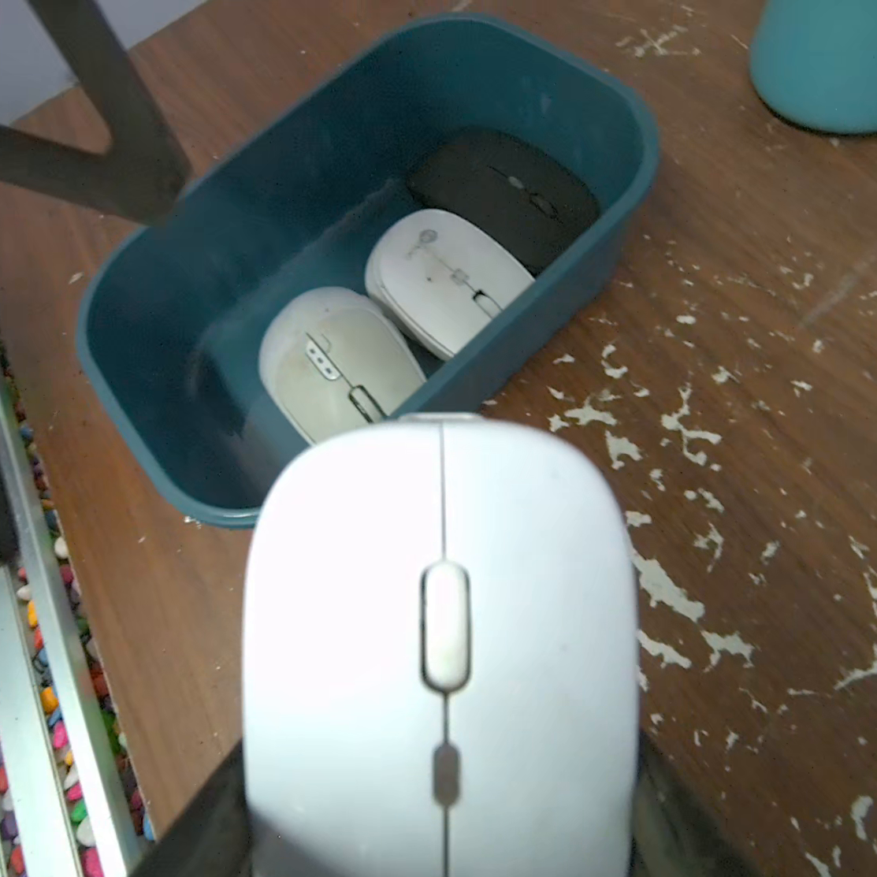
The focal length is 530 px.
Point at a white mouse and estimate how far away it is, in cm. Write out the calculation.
Pixel: (444, 523)
Edges: (243, 680), (635, 680)
Size in the image = 635 − 243 = 392 px
True size ≈ 5.1 cm
Depth = focal length × true size / size in the image = 530 × 5.1 / 392 = 6.9 cm
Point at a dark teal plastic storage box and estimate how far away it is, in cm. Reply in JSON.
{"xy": [276, 224], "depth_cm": 27.2}
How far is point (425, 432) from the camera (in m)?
0.074
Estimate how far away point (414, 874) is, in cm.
6.5
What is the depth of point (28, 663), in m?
0.243
